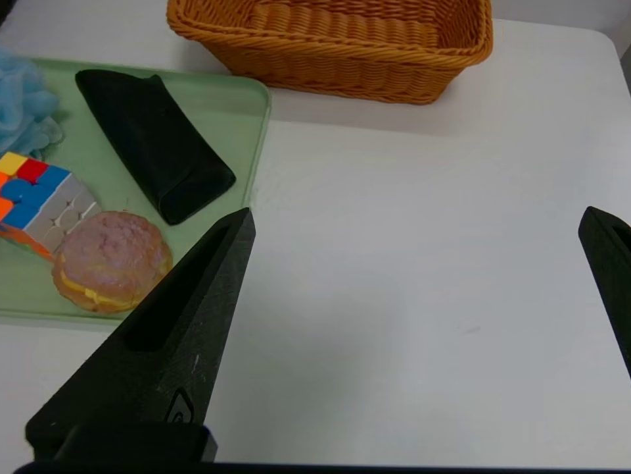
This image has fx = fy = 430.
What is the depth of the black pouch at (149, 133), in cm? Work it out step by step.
Real size ≈ 6.6 cm
Opposite edges: (120, 156), (180, 110)
Apparent size = √((180 - 120)² + (156 - 110)²) = 76 px
Depth = focal length · real size / apparent size = 430 · 6.6 / 76 = 37.3 cm
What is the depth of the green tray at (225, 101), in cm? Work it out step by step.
Real size ≈ 19.3 cm
Opposite edges: (45, 155), (254, 174)
Apparent size = √((254 - 45)² + (174 - 155)²) = 210 px
Depth = focal length · real size / apparent size = 430 · 19.3 / 210 = 39.5 cm
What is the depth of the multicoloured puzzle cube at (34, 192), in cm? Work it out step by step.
Real size ≈ 6.0 cm
Opposite edges: (11, 239), (48, 165)
Apparent size = √((48 - 11)² + (239 - 165)²) = 83 px
Depth = focal length · real size / apparent size = 430 · 6.0 / 83 = 31.1 cm
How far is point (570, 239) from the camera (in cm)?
39.2
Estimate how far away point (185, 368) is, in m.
0.076
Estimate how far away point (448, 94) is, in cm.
47.2
